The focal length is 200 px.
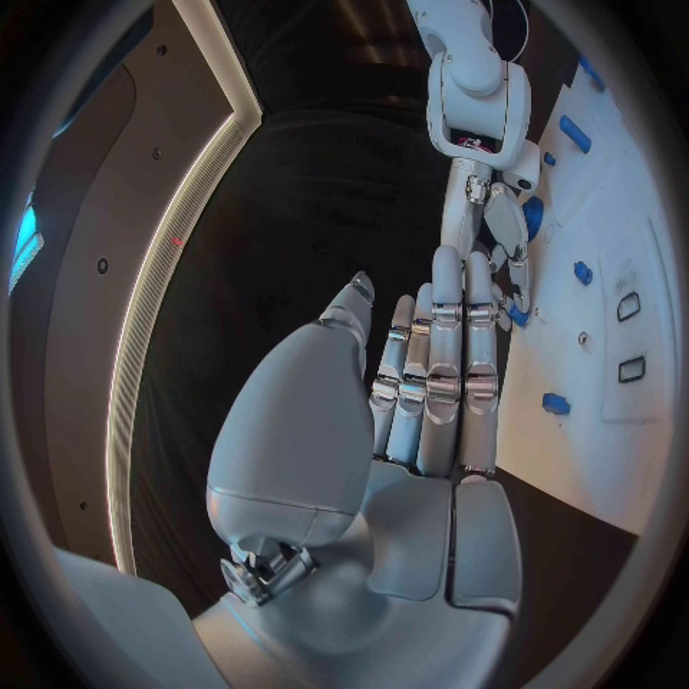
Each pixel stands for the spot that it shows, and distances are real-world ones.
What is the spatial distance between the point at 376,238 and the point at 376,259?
0.216ft

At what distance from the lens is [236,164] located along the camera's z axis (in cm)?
96.6

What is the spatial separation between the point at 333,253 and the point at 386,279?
0.205 meters

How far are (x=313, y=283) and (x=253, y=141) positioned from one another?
1.158 metres

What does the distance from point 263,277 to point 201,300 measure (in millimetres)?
383

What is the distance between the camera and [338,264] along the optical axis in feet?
2.134

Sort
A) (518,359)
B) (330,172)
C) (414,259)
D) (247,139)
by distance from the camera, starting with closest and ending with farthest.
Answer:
(518,359)
(414,259)
(330,172)
(247,139)

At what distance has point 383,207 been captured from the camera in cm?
64.9

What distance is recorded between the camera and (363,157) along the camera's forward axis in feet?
2.357

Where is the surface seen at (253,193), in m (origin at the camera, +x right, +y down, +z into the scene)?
(-0.497, -0.636, 0.840)

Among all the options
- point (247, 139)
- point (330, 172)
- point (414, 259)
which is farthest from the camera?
point (247, 139)

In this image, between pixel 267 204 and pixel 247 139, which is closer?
pixel 267 204

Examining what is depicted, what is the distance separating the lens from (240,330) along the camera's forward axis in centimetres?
69.4

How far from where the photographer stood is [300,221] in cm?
72.4

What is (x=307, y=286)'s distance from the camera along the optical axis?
662mm

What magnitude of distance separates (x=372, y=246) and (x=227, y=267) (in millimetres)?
654

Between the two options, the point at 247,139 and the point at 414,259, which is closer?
the point at 414,259

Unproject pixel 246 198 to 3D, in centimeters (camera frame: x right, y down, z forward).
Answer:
(-54.0, -61.8, 84.5)

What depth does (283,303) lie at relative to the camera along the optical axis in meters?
0.671

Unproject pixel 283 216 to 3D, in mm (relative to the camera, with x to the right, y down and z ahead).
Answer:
(-280, -445, 752)

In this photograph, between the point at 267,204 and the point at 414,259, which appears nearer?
the point at 414,259

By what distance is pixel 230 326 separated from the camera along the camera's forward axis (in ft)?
2.330

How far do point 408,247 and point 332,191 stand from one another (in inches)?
15.07
